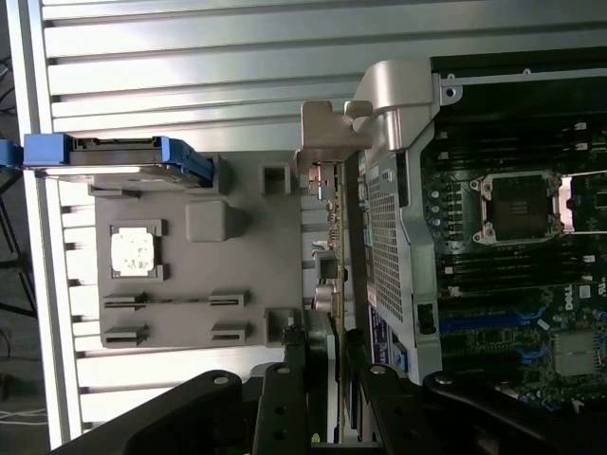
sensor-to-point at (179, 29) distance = 16 inches
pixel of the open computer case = (405, 222)
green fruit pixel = No green fruit in this image
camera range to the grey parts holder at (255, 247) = 16 inches
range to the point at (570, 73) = 9 inches
